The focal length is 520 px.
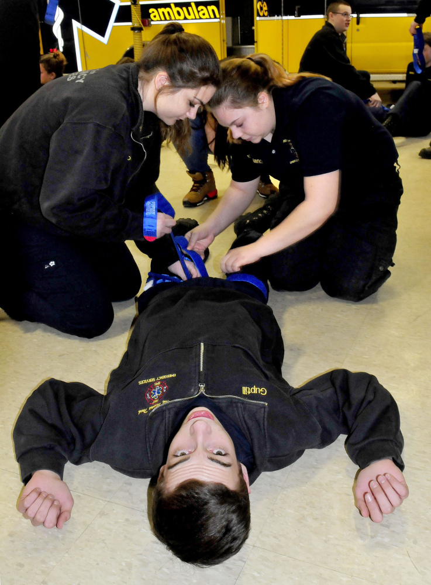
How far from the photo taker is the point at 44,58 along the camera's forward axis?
4.05m

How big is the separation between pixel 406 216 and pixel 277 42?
165 inches

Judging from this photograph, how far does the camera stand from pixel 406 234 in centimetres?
262

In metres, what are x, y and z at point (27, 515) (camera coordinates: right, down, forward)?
(-0.44, 0.52, 1.21)

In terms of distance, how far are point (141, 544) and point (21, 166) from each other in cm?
119

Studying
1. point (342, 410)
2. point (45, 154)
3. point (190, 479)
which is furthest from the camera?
point (45, 154)

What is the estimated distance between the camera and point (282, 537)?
1197 mm

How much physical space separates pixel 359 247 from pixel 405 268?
34 centimetres

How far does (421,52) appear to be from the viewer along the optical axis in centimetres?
446

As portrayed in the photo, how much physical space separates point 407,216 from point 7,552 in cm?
245

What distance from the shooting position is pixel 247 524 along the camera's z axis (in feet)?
3.61

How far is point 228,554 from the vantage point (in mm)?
1058

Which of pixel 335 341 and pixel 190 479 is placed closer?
pixel 190 479

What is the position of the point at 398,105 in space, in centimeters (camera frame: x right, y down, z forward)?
(154, -158, 436)

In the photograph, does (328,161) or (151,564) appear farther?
(328,161)

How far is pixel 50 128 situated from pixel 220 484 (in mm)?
1149

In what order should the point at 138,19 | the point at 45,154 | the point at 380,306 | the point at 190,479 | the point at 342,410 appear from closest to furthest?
the point at 190,479 → the point at 342,410 → the point at 45,154 → the point at 380,306 → the point at 138,19

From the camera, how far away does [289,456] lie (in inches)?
50.5

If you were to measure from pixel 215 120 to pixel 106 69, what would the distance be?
0.48 meters

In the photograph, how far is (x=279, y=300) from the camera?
216 centimetres

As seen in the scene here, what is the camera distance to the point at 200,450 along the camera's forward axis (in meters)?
1.13

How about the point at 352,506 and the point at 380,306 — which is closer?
the point at 352,506

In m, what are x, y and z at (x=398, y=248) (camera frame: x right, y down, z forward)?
(0.88, -0.21, 2.50)
